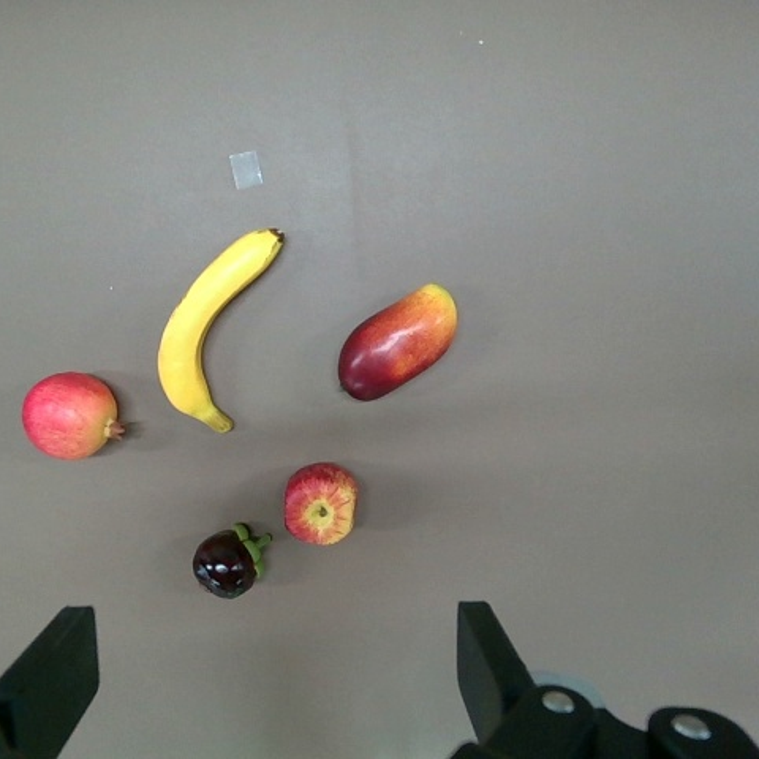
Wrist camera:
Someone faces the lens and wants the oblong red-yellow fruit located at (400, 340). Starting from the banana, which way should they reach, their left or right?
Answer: Left.
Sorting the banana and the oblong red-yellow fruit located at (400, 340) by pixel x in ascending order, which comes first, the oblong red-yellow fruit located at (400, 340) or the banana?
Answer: The banana.
